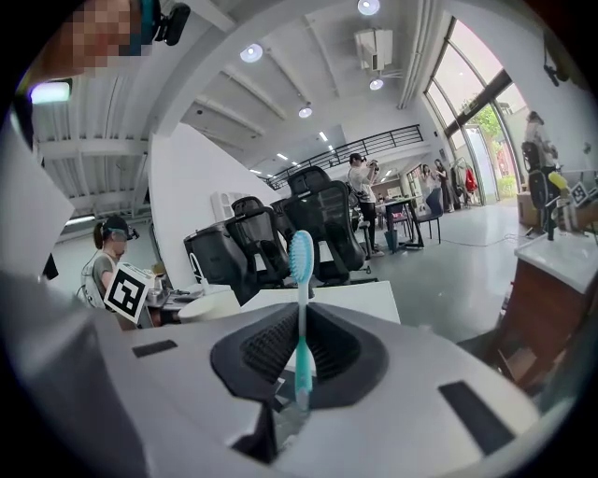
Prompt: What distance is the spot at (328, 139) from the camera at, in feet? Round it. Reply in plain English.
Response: 18 ft from the camera.

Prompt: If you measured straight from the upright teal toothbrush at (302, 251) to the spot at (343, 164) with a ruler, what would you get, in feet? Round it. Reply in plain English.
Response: Looks like 21 ft.

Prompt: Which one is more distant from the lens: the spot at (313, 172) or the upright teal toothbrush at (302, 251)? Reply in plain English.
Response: The spot at (313, 172) lies farther out.

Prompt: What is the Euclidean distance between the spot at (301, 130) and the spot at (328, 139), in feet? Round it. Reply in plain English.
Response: Best guess: 4 ft.

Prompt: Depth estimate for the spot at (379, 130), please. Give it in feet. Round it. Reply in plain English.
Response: The camera is 15 ft from the spot at (379, 130).

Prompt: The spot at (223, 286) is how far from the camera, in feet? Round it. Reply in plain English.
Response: The spot at (223, 286) sits about 3 ft away.

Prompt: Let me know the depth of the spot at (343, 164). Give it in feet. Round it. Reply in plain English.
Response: The spot at (343, 164) sits about 18 ft away.

